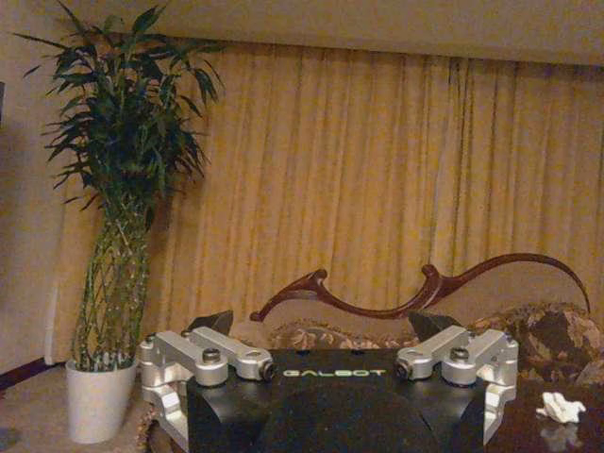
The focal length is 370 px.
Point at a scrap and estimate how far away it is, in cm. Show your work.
Position in the image: (562, 408)
Opposite edges: (543, 401), (578, 416)
Size in the image = sqrt((578 - 543)^2 + (416 - 401)^2) = 38 px
Real size: about 5.4 cm
Distance from the camera = focal length * real size / size in the image = 370 * 5.4 / 38 = 52.6 cm
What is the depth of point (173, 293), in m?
2.452
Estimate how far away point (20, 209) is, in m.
2.166
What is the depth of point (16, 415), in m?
1.880
